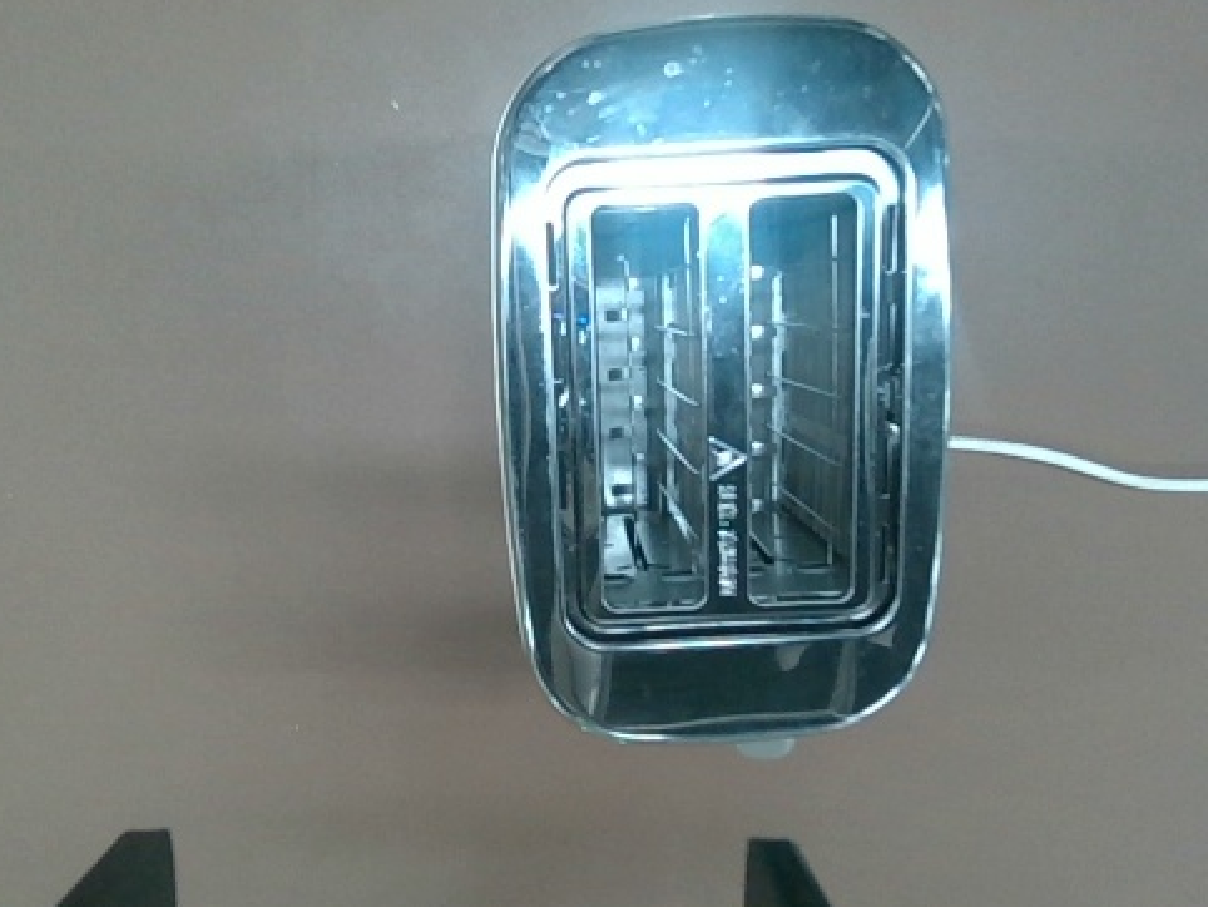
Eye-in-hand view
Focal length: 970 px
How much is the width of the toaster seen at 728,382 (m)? about 0.156 m
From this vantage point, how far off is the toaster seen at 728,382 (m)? about 0.337 m
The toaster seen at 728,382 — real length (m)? about 0.247 m
